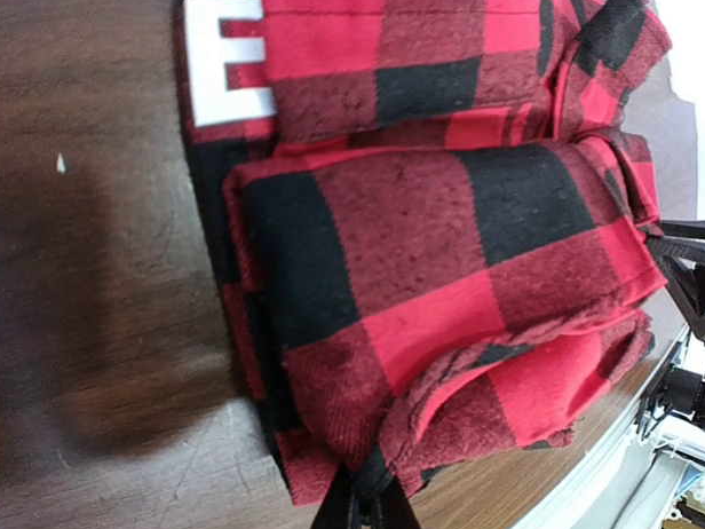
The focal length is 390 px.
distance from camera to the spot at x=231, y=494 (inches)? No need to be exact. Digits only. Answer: 5
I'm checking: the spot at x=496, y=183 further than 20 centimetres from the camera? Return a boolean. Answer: false
